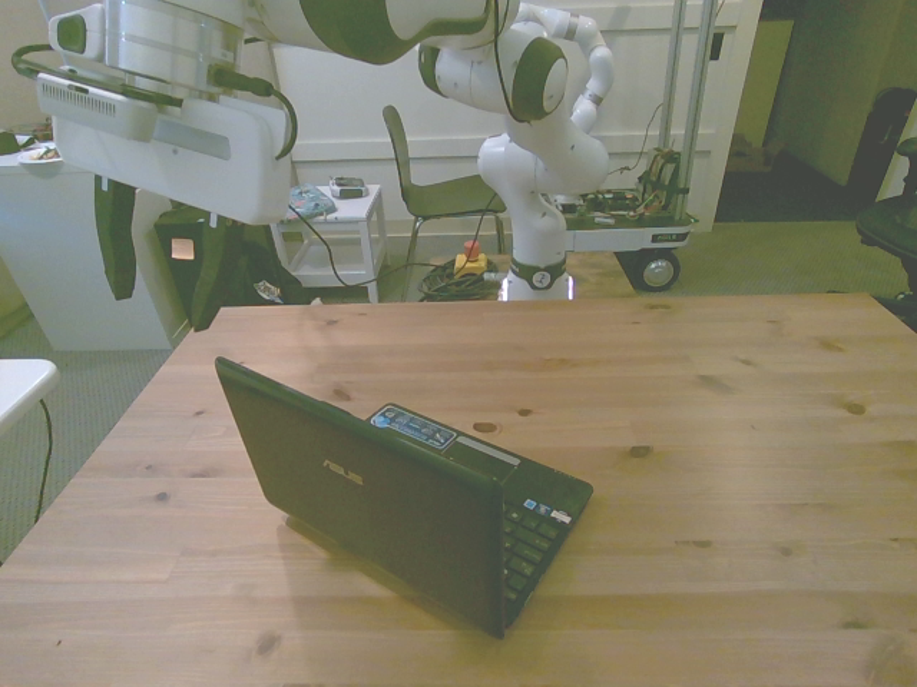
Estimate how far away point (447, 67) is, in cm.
76.2
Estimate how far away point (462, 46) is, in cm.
72.5
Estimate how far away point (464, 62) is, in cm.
74.4
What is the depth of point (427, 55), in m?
0.77
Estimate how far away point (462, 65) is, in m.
0.75
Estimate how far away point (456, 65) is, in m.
0.75
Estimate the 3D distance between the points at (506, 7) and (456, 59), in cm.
9.7
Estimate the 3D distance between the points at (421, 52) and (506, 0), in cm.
15.2
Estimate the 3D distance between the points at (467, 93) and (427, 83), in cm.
6.9
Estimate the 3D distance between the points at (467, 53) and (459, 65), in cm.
2.1
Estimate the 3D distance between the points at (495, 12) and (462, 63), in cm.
10.1
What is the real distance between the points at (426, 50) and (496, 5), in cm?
14.6
